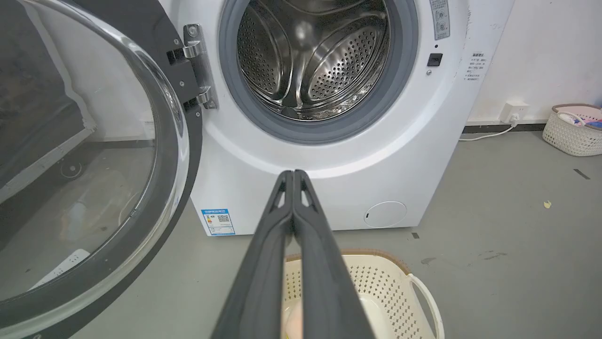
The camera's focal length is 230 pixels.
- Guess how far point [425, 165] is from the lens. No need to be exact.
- Around 0.51 meters.
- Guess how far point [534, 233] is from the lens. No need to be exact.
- Around 0.65 meters.
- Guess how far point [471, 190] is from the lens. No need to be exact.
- Around 0.80 meters.
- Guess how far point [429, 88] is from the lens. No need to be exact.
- Around 0.42 meters.
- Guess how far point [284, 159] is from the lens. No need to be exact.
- Around 0.51 meters.
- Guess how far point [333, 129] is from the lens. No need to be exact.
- Around 0.48 meters.
